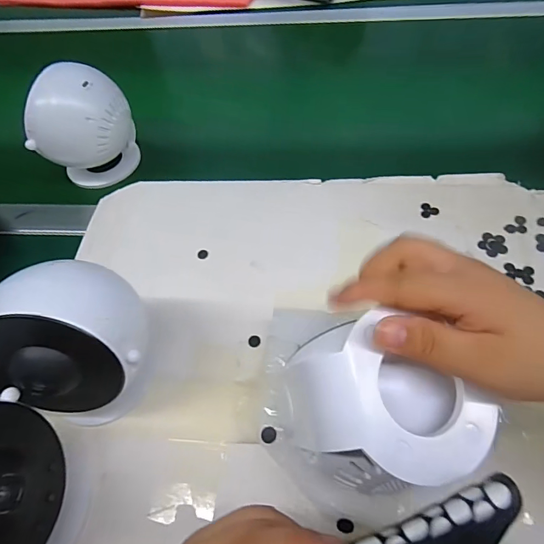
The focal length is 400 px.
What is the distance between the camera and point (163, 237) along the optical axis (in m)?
0.420

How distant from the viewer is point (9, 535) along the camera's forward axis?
0.251m

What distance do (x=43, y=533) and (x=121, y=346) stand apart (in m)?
0.115

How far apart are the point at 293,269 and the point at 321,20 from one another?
57.1 centimetres

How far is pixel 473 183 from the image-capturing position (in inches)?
16.06

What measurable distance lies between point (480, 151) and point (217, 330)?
1.113m

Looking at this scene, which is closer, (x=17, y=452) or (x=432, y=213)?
(x=17, y=452)

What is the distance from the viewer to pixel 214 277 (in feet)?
1.300

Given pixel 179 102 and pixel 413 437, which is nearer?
pixel 413 437

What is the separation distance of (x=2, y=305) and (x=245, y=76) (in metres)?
1.284

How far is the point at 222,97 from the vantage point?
1.401 metres

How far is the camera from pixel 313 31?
116.9cm

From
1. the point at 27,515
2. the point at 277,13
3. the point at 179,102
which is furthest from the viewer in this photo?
the point at 179,102

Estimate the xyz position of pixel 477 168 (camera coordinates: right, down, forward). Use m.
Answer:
(0.629, -0.317, 1.176)

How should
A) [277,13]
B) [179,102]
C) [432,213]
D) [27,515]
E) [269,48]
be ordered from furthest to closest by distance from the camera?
[179,102]
[269,48]
[277,13]
[432,213]
[27,515]

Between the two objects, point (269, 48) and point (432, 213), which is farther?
point (269, 48)

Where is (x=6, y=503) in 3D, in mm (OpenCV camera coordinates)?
(-142, 123, 239)

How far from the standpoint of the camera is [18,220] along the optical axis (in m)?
0.468

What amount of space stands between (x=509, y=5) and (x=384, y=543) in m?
0.798

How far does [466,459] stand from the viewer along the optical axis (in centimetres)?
19.6

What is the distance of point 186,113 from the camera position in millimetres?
1451

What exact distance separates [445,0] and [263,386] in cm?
72.0

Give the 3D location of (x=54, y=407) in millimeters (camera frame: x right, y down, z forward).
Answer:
(-143, 88, 285)
